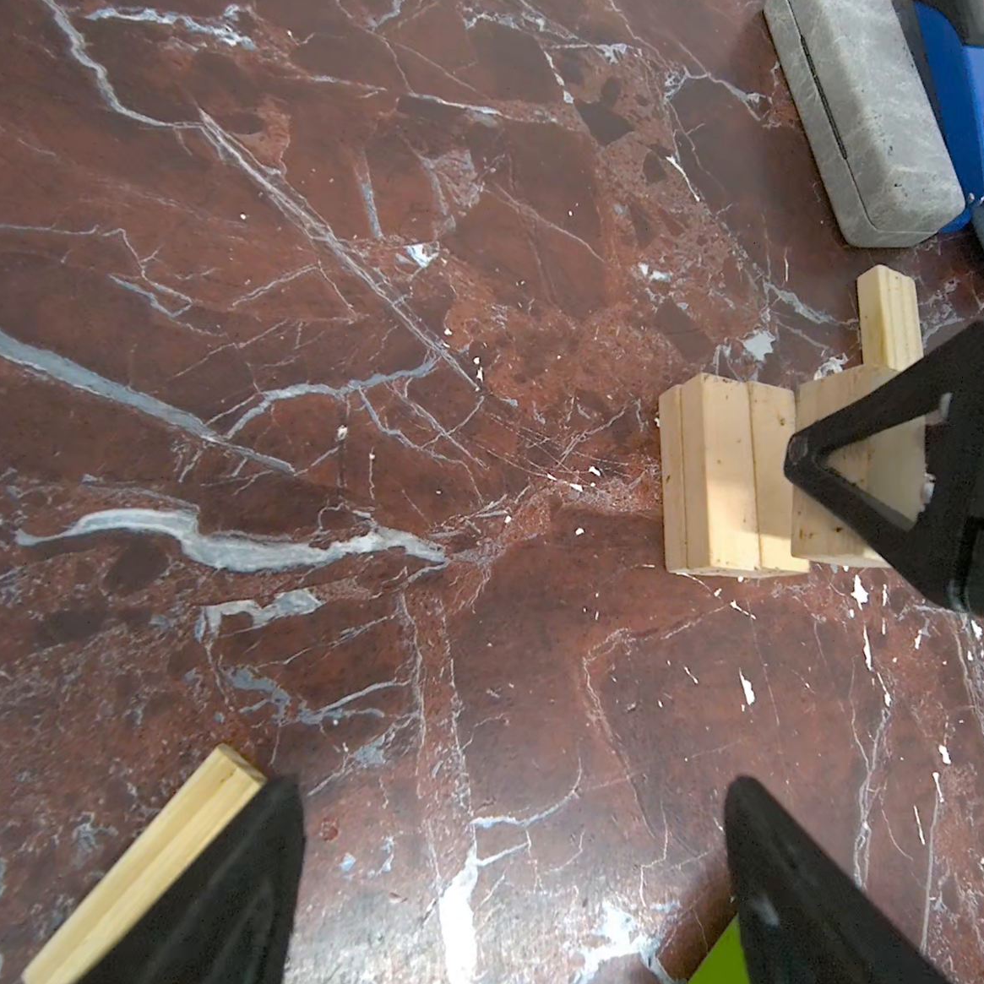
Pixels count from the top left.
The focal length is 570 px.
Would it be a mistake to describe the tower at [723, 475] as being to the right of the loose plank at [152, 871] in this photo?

no

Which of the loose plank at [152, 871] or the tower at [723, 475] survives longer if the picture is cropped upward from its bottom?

the tower

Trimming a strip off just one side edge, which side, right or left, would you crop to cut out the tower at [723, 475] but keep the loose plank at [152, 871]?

right

